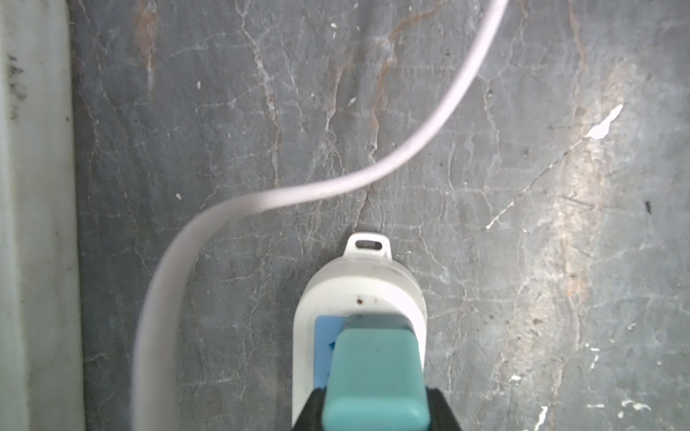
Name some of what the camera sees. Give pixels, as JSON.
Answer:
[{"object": "blue socket panel", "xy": [324, 349]}, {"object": "white cable", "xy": [418, 143]}, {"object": "teal plug", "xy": [375, 390]}]

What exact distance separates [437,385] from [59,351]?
17.7cm

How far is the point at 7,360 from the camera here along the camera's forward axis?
150mm

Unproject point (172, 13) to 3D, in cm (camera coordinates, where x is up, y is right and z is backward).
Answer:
(7.8, -7.0, -14.3)

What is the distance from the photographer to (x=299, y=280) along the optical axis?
0.153 m

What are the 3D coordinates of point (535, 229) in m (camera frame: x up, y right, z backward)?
(-0.006, 0.081, -0.130)

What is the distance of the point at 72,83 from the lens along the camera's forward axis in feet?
0.511

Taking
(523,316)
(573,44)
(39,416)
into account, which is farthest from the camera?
(39,416)

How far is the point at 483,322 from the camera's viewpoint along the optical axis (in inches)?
5.55

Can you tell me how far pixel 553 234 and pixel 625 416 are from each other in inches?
3.49

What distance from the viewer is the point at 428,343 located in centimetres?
14.7

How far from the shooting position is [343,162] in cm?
14.0

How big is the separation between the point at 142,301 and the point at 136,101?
0.088 meters

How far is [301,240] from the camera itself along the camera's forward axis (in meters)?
0.150

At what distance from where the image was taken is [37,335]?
0.154 metres

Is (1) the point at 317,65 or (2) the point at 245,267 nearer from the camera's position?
(1) the point at 317,65

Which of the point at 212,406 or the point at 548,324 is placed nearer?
the point at 548,324

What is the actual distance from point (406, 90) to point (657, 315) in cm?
14.1
